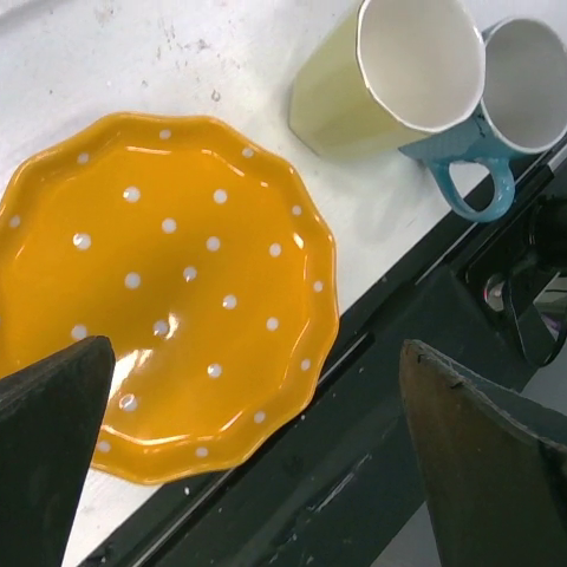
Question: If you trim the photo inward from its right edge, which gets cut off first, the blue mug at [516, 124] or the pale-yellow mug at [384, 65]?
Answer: the blue mug

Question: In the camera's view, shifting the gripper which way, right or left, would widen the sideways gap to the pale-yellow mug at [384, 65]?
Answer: left

